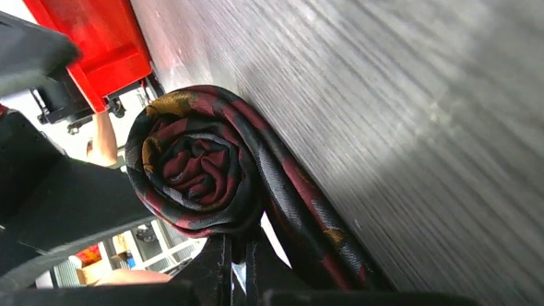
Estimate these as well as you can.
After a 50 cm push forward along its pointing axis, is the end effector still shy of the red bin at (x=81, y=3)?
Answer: Nope
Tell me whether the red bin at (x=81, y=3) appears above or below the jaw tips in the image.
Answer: Above
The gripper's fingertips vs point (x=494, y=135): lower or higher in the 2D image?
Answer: Lower
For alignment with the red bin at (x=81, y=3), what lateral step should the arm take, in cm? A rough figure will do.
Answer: left by 14
